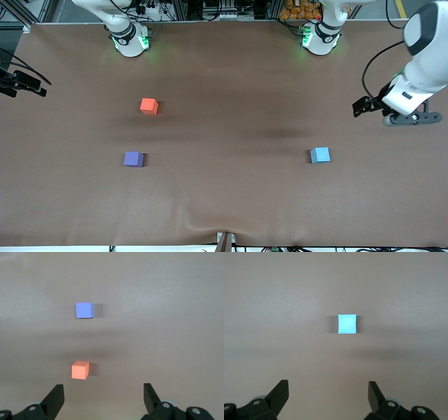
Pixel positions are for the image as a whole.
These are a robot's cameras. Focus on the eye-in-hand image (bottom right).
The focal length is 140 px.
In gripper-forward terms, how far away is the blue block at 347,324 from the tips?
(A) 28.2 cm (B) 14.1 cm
(A) 28.2 cm
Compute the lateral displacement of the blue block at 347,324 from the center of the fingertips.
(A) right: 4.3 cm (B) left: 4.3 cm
(A) right: 4.3 cm
